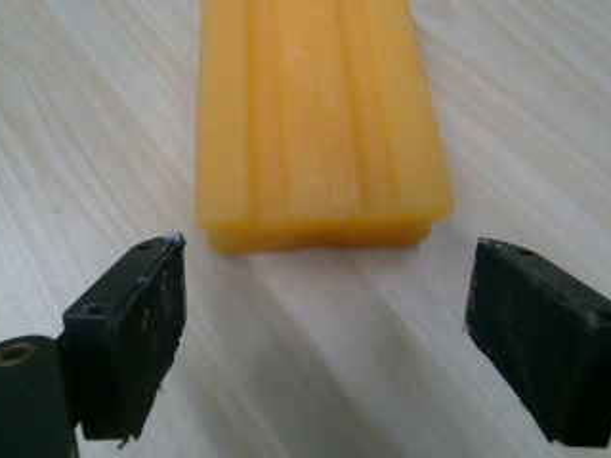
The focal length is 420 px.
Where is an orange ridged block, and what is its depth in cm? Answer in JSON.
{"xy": [321, 168], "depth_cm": 12.1}
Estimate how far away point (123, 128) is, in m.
0.156
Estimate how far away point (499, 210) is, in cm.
14.6
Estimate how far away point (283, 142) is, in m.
0.124
